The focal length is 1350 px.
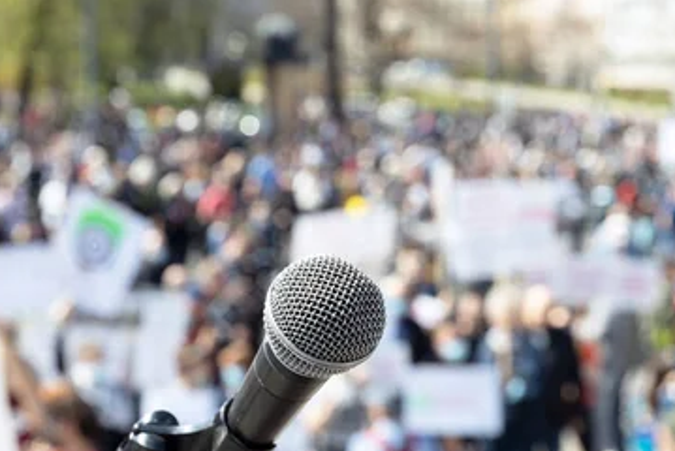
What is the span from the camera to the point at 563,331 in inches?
342

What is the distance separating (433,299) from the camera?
9.58m

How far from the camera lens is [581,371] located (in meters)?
8.98

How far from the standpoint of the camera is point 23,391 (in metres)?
5.47

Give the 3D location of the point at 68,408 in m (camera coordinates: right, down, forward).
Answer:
(-1.07, 0.73, 5.38)

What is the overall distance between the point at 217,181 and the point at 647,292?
27.5 ft

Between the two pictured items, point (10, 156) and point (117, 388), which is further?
point (10, 156)

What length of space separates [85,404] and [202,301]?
15.0 feet

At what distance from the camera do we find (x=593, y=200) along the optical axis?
1932 centimetres

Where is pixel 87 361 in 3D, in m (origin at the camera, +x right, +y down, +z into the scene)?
(-1.42, 0.77, 7.64)

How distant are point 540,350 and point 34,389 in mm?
4015

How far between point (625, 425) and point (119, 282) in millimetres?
4135

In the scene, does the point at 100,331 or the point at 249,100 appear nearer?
the point at 100,331

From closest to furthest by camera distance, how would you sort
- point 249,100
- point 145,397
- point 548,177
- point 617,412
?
point 145,397
point 617,412
point 548,177
point 249,100

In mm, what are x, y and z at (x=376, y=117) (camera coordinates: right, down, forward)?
(1346, -3689, 46122)

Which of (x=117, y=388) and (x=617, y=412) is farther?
(x=617, y=412)

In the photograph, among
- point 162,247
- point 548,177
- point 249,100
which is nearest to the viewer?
point 162,247

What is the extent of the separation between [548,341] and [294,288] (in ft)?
23.6

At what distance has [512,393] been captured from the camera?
8.49 m

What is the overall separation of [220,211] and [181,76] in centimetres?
5924

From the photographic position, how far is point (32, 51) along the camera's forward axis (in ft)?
121

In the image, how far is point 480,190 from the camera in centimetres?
1041

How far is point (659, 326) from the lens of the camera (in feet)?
37.3
